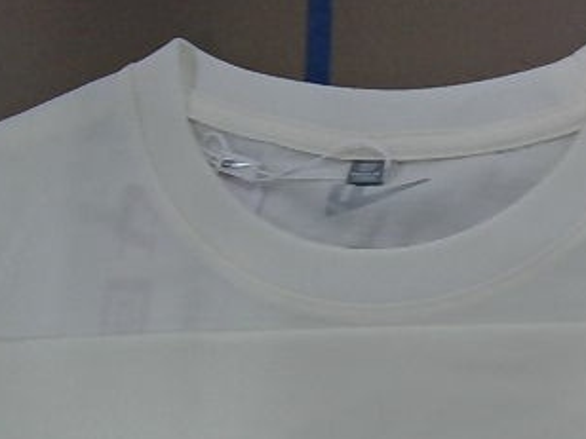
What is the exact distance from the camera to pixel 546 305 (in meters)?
0.293

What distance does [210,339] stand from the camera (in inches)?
12.75

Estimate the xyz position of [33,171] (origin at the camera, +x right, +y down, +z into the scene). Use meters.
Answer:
(-0.103, -0.018, 0.366)

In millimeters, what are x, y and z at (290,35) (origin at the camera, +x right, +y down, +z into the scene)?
(-1, -71, 351)

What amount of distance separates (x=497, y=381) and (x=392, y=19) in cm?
14.3

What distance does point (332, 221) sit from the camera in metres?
0.324

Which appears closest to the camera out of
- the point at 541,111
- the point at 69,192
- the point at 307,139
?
the point at 541,111

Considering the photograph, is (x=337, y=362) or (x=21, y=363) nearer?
(x=337, y=362)

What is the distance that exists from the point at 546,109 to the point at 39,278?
0.203m

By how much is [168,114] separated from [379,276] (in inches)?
4.26

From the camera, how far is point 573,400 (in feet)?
0.920

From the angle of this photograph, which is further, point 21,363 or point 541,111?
point 21,363

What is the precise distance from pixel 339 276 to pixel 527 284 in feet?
0.220

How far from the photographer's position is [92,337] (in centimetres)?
33.7

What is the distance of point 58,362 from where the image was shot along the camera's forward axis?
0.339 m

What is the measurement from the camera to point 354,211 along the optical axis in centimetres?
32.2

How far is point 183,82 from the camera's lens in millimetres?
356

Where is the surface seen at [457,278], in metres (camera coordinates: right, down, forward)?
(0.058, 0.021, 0.305)

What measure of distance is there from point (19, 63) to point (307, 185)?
139 millimetres

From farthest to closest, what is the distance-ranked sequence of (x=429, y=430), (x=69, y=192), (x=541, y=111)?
(x=69, y=192) > (x=541, y=111) > (x=429, y=430)

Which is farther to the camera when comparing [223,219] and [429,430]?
[223,219]

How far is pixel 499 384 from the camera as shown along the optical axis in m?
0.289

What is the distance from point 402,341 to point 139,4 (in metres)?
0.178
